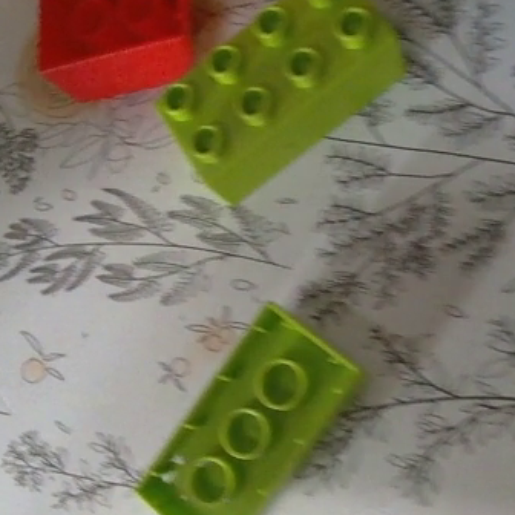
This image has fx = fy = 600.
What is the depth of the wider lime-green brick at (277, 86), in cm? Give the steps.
Actual size ~ 6.2 cm
Opposite edges: (187, 157), (376, 8)
Size in the image = sqrt((376 - 187)**2 + (157 - 8)**2) = 241 px
Distance = focal length * actual size / size in the image = 600 * 6.2 / 241 = 15.4 cm
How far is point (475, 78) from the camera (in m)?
0.164
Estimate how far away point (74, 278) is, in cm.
19.0
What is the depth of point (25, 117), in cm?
20.3
